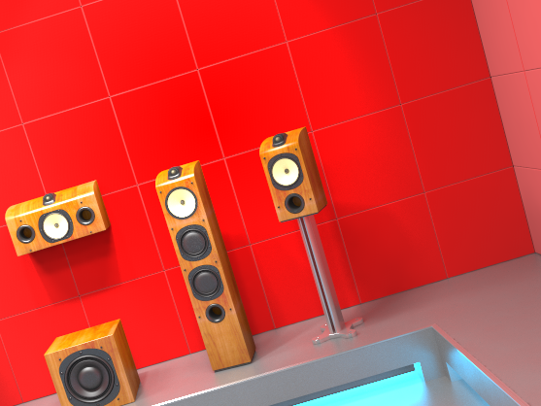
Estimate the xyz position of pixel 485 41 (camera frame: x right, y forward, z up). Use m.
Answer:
(1.13, 4.72, 0.85)

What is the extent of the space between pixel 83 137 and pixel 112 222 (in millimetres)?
494

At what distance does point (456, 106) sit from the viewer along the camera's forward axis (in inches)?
189

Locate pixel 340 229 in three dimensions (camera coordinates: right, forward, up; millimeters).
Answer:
(384, 4814, -149)

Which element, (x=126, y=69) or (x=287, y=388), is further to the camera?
(x=126, y=69)

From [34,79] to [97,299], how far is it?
126 centimetres

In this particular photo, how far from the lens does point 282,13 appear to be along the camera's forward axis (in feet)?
15.4

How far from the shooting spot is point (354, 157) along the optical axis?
478 centimetres

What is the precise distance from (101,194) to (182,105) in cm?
66

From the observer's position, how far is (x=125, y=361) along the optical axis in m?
4.27

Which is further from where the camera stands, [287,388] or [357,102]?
[357,102]

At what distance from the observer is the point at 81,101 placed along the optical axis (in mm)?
4649

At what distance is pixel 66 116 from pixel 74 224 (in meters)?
0.62

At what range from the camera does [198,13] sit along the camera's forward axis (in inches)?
183

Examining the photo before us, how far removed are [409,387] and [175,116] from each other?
1.88m

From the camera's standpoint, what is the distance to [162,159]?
4.71m

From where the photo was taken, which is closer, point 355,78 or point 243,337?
point 243,337

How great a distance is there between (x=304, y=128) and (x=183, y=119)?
2.43 ft

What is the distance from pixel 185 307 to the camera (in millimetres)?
4789

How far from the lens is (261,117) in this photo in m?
4.73

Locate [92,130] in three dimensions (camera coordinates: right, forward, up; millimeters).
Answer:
(-970, 4669, 396)
